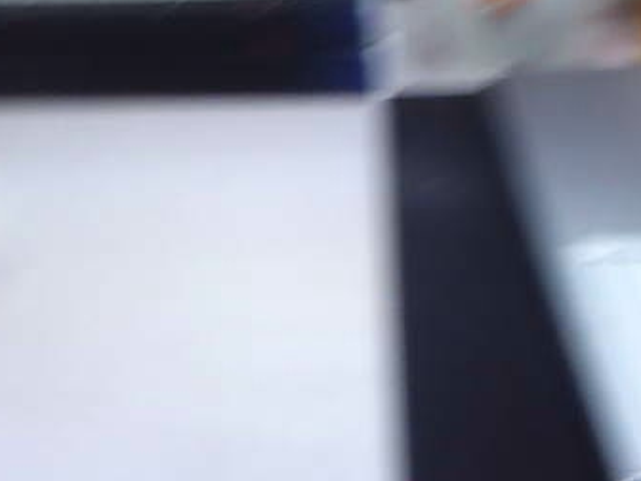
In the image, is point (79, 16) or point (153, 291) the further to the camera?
point (79, 16)

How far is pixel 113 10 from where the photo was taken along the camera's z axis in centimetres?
43.9

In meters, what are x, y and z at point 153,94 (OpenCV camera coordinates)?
(-0.088, -0.077, 0.449)

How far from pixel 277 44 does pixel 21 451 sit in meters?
0.240

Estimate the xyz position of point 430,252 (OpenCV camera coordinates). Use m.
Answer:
(0.042, 0.005, 0.338)

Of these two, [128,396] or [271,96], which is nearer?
[128,396]

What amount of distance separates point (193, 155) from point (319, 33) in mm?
91

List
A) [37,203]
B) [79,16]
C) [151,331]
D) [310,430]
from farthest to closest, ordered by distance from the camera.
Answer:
[79,16]
[37,203]
[151,331]
[310,430]

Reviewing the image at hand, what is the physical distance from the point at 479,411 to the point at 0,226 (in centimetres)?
21.6

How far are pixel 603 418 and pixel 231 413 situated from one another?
0.370 ft

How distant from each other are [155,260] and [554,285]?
0.153 m

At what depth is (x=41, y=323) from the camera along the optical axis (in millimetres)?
320

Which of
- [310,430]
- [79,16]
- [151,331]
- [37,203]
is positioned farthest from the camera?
[79,16]

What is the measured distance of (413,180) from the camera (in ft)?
1.240

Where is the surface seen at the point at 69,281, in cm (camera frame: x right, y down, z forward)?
(-9.8, 1.6, 33.8)

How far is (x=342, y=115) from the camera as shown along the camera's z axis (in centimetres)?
42.9

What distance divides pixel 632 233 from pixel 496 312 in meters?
0.055

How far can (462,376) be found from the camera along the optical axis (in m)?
0.288

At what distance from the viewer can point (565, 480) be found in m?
0.255

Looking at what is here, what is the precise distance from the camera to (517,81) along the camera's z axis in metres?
0.401

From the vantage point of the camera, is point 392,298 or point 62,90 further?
point 62,90

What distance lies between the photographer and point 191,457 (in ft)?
0.888

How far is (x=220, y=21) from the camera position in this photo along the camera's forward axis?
43.4 centimetres
